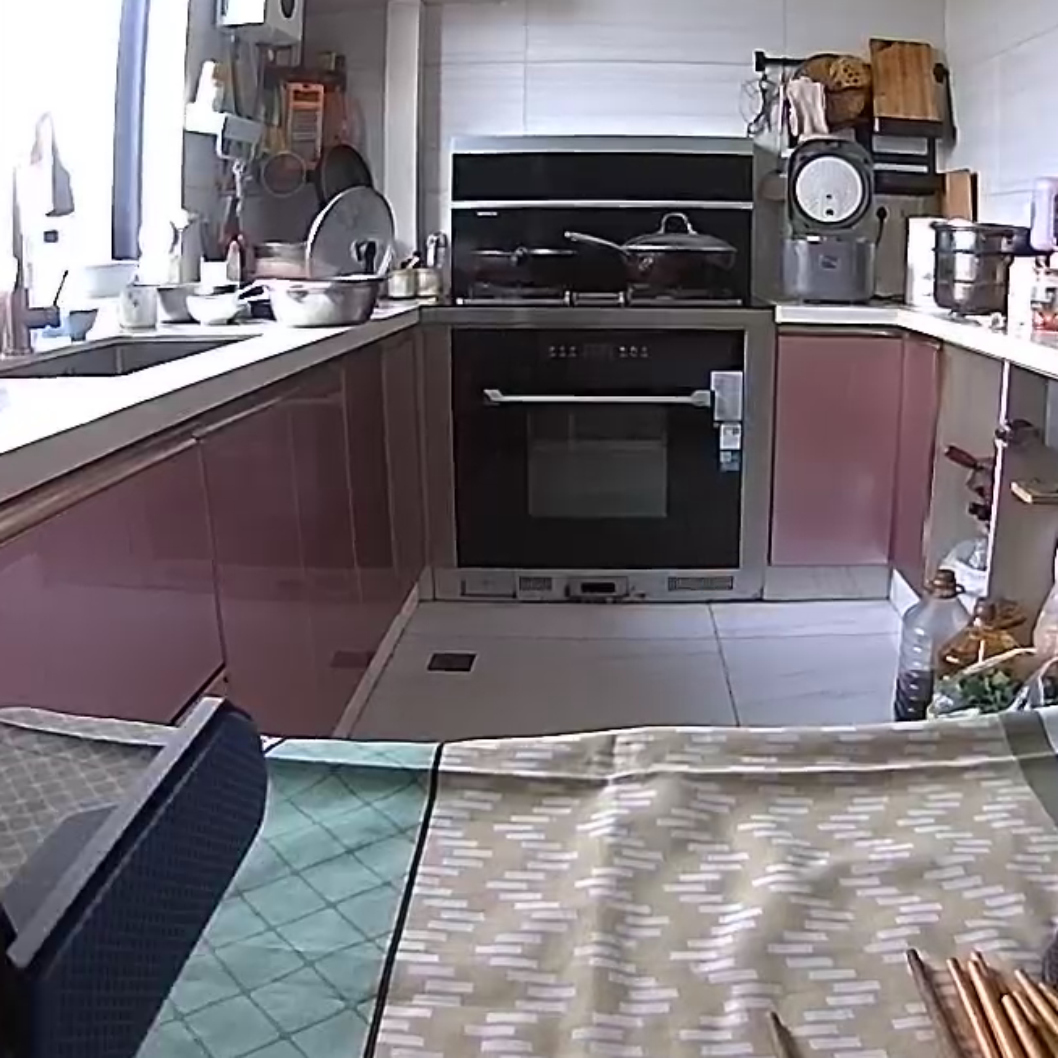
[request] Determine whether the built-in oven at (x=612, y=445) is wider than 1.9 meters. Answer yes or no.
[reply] no
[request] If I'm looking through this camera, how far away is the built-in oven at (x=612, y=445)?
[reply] around 2.56 meters
